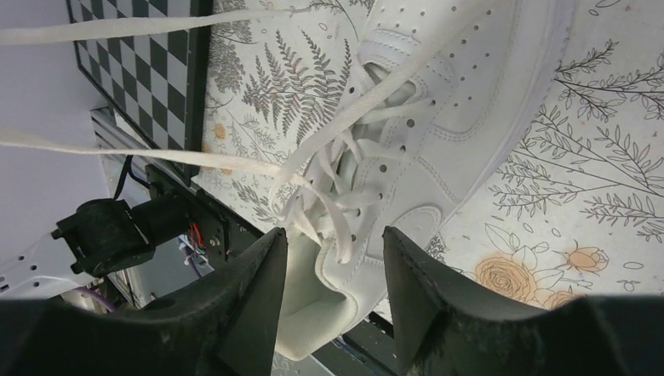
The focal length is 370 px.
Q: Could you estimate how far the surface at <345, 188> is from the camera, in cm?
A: About 18.7 centimetres.
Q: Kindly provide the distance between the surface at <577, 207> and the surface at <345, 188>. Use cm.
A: About 13.5 centimetres.
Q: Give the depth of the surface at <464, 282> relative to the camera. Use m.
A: About 0.087 metres.
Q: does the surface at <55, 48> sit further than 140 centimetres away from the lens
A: Nope.
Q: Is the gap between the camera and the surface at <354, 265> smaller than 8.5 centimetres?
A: Nope.
